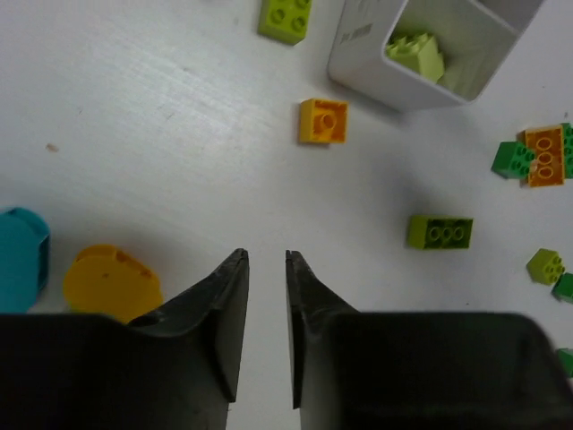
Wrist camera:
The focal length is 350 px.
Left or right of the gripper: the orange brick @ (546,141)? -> right
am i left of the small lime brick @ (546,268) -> yes
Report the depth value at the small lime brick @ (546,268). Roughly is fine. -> 17 inches
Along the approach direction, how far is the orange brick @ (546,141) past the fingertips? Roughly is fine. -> 9 inches
